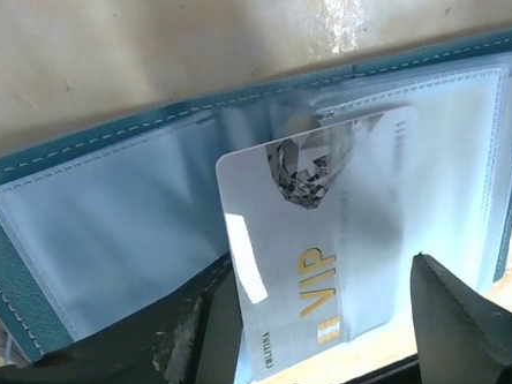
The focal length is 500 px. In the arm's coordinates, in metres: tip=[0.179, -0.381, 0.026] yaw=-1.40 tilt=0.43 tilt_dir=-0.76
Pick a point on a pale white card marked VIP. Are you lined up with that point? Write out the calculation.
Pale white card marked VIP: at (311, 238)
Going straight down, the gripper lands at: (324, 267)
Offset right in the picture ≈ -0.004 m
Offset up in the picture ≈ 0.014 m
Picture right, in the arm's axes = (cos(yaw), sin(yaw)) = (cos(-1.40), sin(-1.40)) = (0.170, -0.985)
Picture up, in the arm's axes = (-sin(yaw), cos(yaw)) = (0.985, 0.170)
Move = offset right · picture right + offset up · picture up = -0.004 · (0.170, -0.985) + 0.014 · (0.985, 0.170) = (0.013, 0.006) m
Goal = tip + move = (0.179, -0.381) + (0.013, 0.006) = (0.192, -0.375) m
Distance to move = √(0.013² + 0.006²) = 0.014 m
Lined up (within 0.02 m)? 0.014 < 0.02, so yes
